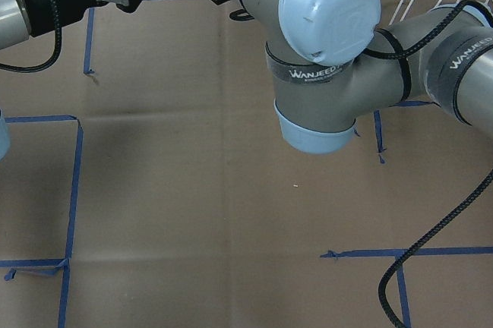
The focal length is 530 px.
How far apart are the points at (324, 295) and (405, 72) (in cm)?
40.1
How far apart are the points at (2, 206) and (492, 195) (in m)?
0.76
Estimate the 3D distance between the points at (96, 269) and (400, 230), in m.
0.46
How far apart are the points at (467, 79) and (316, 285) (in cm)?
43.5
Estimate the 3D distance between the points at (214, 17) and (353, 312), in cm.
54.1
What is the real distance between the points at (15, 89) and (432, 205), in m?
0.71
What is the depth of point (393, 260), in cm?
77.5
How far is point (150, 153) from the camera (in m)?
0.86
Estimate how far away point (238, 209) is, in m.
0.81
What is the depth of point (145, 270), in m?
0.78
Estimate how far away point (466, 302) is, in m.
0.74
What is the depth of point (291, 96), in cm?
48.1
